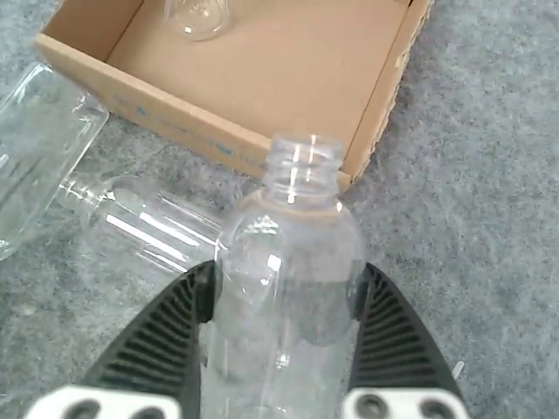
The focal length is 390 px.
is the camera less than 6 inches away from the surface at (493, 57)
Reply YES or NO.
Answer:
NO
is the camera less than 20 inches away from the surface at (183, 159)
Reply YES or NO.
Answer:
YES
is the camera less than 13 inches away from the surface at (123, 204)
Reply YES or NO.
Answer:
YES
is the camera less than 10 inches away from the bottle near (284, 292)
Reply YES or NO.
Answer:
YES
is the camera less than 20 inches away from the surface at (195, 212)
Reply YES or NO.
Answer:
YES
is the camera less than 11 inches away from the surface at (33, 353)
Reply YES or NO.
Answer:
YES
